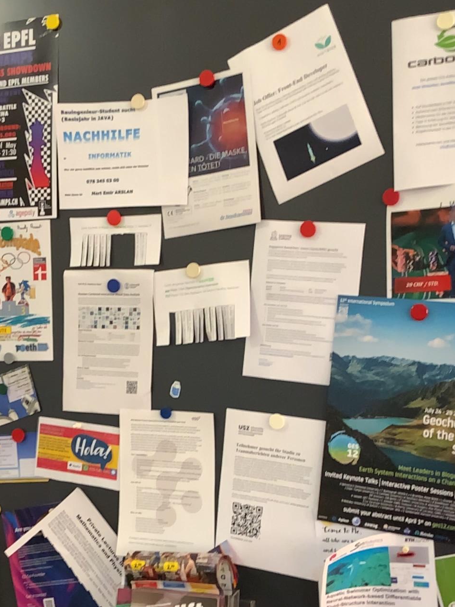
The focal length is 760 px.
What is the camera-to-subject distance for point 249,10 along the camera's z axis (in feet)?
4.85

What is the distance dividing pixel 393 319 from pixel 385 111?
1.21 feet

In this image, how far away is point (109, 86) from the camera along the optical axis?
1.59 m

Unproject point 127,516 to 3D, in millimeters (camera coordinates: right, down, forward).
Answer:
(-203, 434, 1539)

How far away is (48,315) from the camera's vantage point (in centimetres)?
163

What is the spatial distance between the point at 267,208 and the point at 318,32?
328mm

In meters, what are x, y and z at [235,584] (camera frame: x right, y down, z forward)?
(0.02, 0.54, 1.45)

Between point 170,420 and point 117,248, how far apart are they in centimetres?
37

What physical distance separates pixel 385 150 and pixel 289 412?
504mm

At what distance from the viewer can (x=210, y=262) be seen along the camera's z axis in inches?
58.6

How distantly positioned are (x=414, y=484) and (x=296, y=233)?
0.50 meters

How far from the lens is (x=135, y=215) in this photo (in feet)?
5.09

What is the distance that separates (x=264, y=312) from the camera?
1435 mm

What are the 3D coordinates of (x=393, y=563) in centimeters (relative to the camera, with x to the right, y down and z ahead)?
(29, 46, 132)

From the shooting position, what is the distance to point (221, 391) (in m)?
1.47

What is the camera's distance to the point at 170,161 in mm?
1528

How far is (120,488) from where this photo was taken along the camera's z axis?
155 cm
